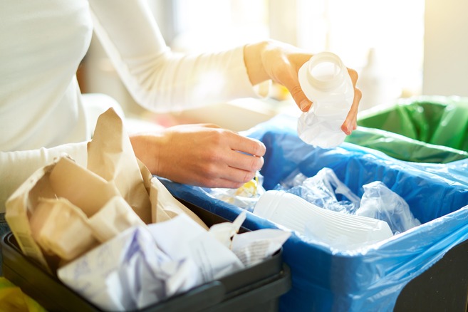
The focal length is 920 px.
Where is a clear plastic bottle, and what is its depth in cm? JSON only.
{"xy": [325, 100], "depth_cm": 118.7}
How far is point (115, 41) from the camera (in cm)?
148.1
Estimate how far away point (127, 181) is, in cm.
102.2
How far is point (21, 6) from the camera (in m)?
1.235
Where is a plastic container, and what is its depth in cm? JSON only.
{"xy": [321, 221], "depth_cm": 113.0}
